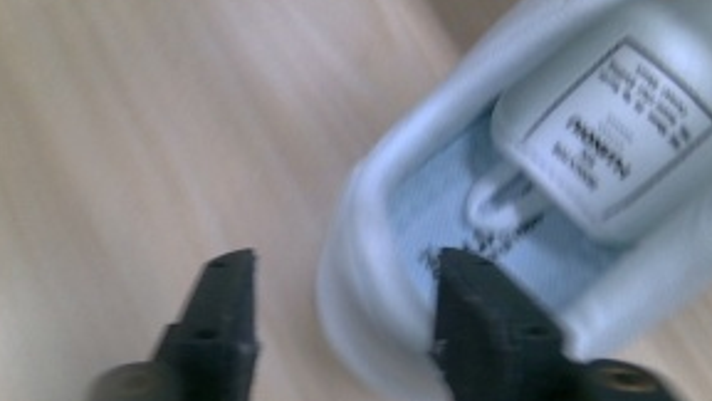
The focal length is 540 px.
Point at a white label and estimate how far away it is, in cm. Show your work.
Pixel: (629, 122)
Endpoints: (571, 89), (658, 176)
Apparent size = sqrt((658 - 571)**2 + (176 - 89)**2) = 123 px
Physical size ~ 3.5 cm
Distance = focal length * physical size / apparent size = 540 * 3.5 / 123 = 15.4 cm
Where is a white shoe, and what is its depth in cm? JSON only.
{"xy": [436, 174], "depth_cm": 17.5}
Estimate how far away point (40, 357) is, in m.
0.21
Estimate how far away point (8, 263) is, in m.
0.22
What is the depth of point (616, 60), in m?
0.15
